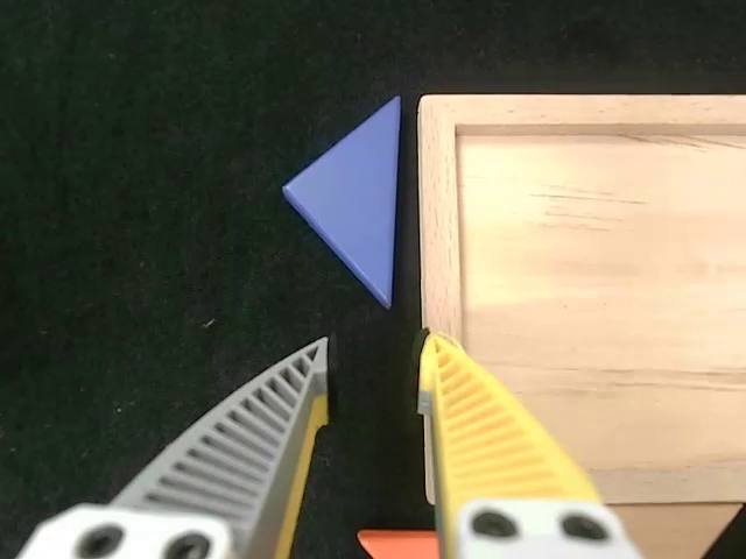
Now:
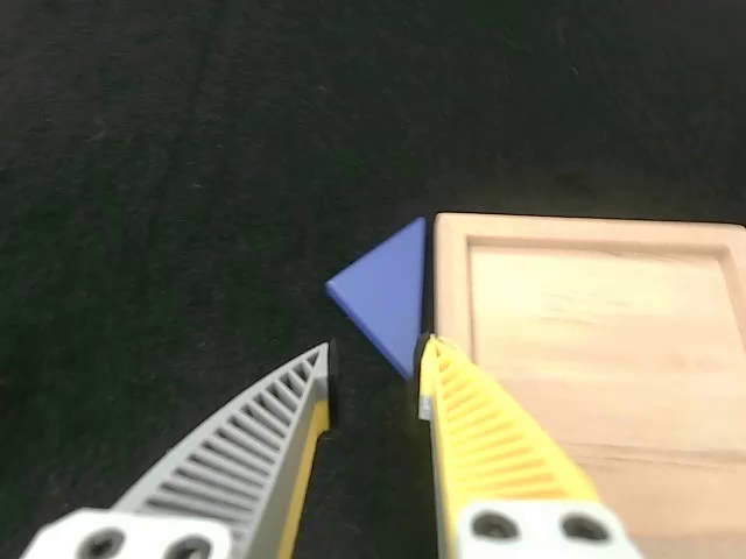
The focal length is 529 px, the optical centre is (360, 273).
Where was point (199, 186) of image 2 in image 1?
[116, 56]
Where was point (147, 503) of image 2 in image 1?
on the gripper
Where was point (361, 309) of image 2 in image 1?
[325, 219]
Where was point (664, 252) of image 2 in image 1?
[697, 128]
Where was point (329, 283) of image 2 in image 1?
[286, 188]
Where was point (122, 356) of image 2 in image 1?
[51, 283]
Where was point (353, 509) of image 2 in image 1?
[322, 441]
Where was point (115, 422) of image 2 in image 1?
[54, 358]
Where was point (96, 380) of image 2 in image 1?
[25, 311]
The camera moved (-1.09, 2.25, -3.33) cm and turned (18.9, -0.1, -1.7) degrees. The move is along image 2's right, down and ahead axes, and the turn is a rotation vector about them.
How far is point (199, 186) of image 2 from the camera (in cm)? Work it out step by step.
Same point in image 1: (116, 56)
Lens distortion: small
Corrected for the turn = (116, 56) rotated by (-18.9, 0.1, 1.7) degrees = (139, 235)
Shift in x = 139 - 199 = -60 px
Pixels from centre = 139 - 360 = -221 px
Depth = (focal length × move right - pixels from centre × move ahead) / shift = (529 × (-1.09) - (-221) × (-3.33)) / (-60) = (-576.61 - 735.93) / (-60) = -1312.54 / (-60) = 21.9 cm
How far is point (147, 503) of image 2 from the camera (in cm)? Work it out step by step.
Same point in image 1: it moves with the camera, so can't triangulate
Depth by eye ≈ 7.9 cm
